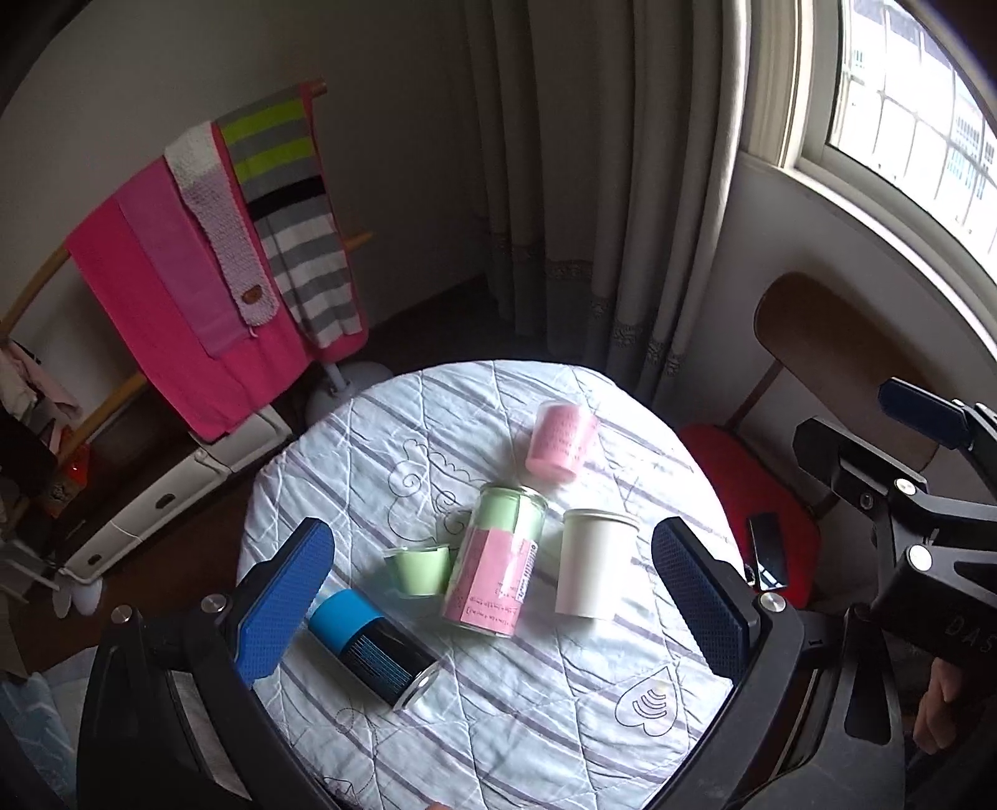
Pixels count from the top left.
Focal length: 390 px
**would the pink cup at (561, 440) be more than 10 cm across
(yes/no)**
no

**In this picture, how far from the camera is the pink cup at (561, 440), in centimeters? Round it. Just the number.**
37

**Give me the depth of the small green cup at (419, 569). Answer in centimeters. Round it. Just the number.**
32

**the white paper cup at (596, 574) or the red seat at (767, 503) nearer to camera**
white paper cup

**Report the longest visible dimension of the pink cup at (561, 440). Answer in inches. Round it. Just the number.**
3

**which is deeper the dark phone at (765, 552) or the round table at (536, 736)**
dark phone

